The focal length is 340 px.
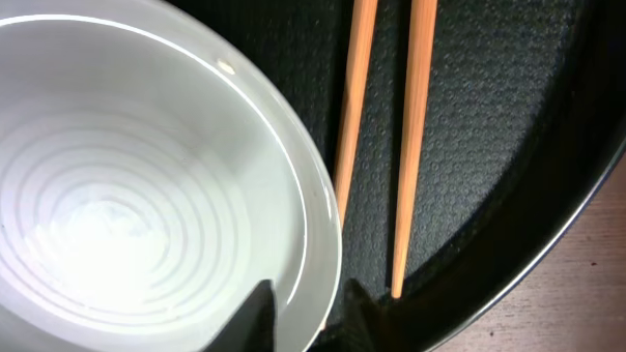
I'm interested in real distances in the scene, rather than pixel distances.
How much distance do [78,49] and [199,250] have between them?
0.285ft

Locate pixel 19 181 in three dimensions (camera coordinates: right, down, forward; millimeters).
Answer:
(-116, 2, 131)

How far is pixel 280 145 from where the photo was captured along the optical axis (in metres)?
0.13

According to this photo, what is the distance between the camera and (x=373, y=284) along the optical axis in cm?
15.7

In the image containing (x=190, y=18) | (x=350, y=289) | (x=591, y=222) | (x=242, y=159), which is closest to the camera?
(x=350, y=289)

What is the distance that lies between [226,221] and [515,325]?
158 mm

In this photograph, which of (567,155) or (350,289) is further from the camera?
(567,155)

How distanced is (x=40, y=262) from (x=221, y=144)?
0.322 feet

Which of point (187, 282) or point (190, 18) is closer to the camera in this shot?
point (190, 18)

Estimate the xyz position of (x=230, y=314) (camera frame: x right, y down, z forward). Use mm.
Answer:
(-38, 64, 154)

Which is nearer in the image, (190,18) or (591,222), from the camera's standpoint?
(190,18)

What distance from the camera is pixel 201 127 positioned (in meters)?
0.13

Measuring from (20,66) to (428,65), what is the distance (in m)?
0.14

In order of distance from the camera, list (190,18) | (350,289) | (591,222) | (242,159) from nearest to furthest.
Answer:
(350,289) → (190,18) → (242,159) → (591,222)

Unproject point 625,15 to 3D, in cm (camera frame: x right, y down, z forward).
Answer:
(10.3, -5.3, 11.1)

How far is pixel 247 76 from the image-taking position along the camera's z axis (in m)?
0.12

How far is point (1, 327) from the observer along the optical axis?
0.15m

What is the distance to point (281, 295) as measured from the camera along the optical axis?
0.15 m

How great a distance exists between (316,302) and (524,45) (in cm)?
13.0

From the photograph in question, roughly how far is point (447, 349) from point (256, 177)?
140mm

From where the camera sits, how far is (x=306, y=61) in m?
0.12

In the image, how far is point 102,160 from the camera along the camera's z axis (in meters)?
0.13

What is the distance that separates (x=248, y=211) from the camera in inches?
5.49
